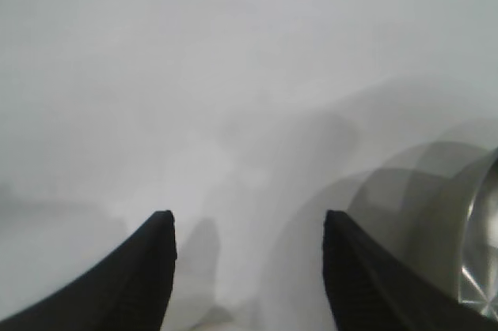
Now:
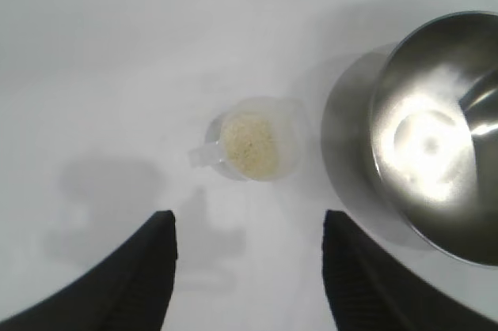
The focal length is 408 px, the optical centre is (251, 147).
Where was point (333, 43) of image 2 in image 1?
[320, 162]
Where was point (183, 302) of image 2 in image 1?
out of view
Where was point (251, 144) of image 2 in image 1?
out of view
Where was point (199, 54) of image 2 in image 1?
[110, 216]
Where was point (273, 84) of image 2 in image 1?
[242, 244]
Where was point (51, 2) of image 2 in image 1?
out of view
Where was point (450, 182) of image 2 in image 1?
out of view
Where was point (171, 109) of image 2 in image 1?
out of view
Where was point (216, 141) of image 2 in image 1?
out of view
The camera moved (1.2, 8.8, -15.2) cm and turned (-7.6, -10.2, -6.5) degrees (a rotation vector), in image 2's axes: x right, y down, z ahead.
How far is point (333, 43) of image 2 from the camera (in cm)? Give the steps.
In image 1: (320, 162)
Lens distortion: small
With the camera's turn undone = (320, 162) rotated by (7.6, 10.2, 6.5) degrees = (399, 120)
Parallax in y = 120 − 43 = 77 px
Pixels from centre = 120 − 147 = -27 px
Depth = (focal length × move down − pixels from centre × move ahead) / parallax = (408 × 8.8 − (-27) × (-15.2)) / 77 = (3590.4 − 410.4) / 77 = 3180 / 77 = 41.3 cm
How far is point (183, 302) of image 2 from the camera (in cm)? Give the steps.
In image 1: out of view, so can't triangulate
Depth by eye ≈ 35.8 cm
